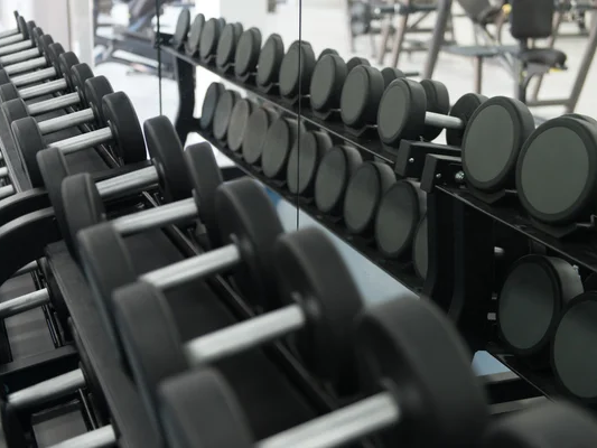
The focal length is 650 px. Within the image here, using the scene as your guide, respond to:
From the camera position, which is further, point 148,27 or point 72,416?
point 148,27

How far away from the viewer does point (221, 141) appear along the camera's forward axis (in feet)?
8.54

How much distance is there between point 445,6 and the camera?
323 centimetres

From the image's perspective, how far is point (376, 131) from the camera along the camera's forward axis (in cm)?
171

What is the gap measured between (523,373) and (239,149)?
1.51 meters

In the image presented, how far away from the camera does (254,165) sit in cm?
236

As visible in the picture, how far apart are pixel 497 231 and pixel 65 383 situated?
96 cm

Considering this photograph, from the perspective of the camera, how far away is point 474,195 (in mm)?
1237

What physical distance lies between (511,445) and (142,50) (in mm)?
4626

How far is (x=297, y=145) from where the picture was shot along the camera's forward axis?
2117mm

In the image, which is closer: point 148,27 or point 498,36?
point 498,36

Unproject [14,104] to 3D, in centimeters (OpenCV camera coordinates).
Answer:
(-56, -24, 128)

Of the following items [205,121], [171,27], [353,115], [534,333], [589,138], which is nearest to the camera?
[589,138]

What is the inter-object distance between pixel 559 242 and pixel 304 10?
2.39m

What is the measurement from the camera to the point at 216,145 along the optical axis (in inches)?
103

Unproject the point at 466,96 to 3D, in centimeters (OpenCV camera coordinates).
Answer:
(41, -31, 157)

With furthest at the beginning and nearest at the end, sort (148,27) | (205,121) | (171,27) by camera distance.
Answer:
(148,27) > (171,27) > (205,121)

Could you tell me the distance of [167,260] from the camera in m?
1.01

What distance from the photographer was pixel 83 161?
4.79 ft

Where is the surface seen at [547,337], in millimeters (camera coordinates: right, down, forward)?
(458, 209, 1184)

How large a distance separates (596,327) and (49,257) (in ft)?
3.01

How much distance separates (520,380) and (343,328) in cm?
92

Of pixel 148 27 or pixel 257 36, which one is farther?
pixel 148 27
